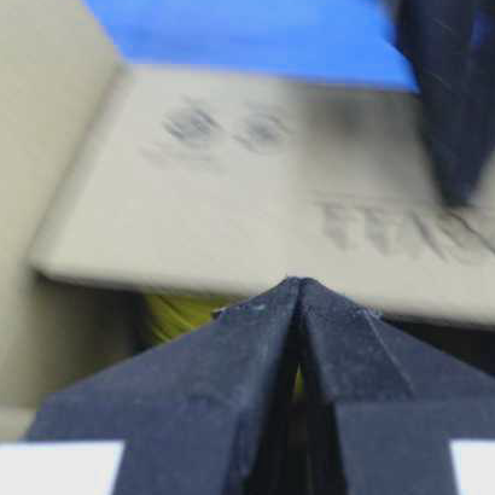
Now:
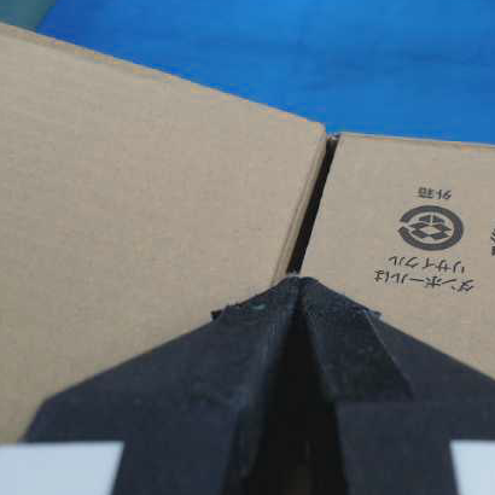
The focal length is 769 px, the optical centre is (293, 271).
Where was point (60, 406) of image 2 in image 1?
on the gripper
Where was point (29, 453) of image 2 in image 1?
on the gripper
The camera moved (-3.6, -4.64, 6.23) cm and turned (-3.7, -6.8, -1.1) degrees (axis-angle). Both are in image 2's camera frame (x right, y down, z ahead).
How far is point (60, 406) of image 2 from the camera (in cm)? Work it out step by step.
Match in image 1: it moves with the camera, so can't triangulate
Estimated depth ≈ 7.7 cm
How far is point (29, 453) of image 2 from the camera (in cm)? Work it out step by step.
Match in image 1: it moves with the camera, so can't triangulate
Estimated depth ≈ 7.0 cm
